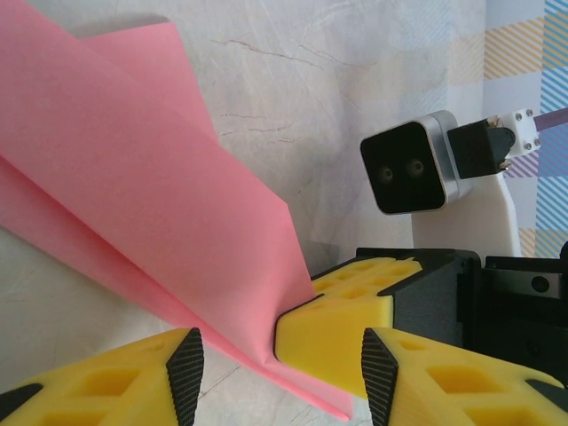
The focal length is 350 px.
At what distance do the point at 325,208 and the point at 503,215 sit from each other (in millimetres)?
80

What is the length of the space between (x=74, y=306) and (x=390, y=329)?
80mm

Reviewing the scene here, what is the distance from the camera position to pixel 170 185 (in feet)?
0.32

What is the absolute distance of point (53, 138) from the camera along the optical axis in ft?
0.26

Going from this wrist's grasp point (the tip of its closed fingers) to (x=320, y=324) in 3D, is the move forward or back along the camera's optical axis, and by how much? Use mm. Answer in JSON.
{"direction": "forward", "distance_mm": 19}

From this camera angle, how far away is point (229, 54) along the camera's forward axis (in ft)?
0.41

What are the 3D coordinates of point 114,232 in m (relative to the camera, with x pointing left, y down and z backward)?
(0.043, 0.005, -0.090)

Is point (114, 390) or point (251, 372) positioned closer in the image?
point (114, 390)

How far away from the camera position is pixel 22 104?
0.08 meters

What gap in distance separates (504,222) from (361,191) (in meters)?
0.08

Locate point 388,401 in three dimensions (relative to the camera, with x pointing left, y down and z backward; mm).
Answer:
(-24, 40, -75)

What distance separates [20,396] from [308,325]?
0.08 m

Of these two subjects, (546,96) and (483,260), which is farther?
(546,96)

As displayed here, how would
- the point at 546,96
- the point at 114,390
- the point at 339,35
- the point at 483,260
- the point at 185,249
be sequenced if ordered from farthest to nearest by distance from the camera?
the point at 546,96, the point at 339,35, the point at 483,260, the point at 185,249, the point at 114,390

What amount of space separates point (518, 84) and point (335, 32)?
1.768 feet

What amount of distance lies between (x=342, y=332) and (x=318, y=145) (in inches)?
3.81

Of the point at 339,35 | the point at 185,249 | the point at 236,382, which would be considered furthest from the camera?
the point at 339,35

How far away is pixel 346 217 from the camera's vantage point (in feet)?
0.66

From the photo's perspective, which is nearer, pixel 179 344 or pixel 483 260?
pixel 179 344

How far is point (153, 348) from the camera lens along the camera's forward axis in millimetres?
78

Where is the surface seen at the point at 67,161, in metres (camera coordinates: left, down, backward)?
(0.050, -0.012, -0.082)

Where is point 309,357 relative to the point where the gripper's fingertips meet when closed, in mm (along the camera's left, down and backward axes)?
(-9, 11, -19)

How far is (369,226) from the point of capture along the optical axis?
22.8 centimetres

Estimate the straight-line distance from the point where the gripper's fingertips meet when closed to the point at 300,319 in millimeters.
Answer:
23

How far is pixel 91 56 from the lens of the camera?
0.08 m

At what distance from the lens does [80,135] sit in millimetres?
83

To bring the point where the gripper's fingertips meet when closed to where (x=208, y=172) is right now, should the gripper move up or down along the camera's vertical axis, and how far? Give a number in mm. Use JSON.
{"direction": "up", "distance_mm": 47}
